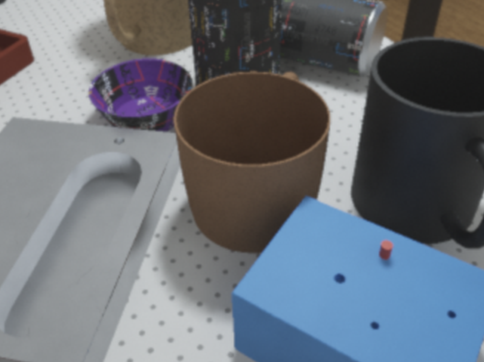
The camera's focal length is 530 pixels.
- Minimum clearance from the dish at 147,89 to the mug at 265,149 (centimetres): 5
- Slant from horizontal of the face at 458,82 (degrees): 90
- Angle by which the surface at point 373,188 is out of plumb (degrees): 0
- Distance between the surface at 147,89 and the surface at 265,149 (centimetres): 14
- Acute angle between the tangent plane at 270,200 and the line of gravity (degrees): 2
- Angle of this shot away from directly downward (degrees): 46
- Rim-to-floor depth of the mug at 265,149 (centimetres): 8
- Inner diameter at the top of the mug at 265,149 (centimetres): 9
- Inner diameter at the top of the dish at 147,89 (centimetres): 8
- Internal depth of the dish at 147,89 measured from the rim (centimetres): 3
